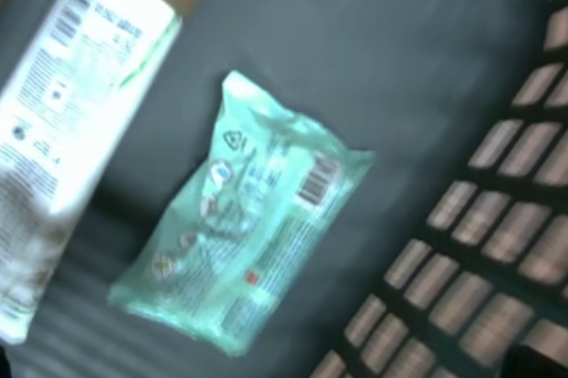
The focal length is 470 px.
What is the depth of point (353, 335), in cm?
24.0
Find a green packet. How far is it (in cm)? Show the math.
Position in the image: (252, 211)
Edges: (184, 330), (302, 115)
Size in the image = √((302 − 184)² + (330 − 115)²) = 245 px
Real size ≈ 12.7 cm
Distance = focal length × real size / size in the image = 470 × 12.7 / 245 = 24.4 cm
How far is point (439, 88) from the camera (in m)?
0.243
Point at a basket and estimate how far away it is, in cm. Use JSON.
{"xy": [542, 237], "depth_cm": 17.3}
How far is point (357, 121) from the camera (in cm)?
24.5
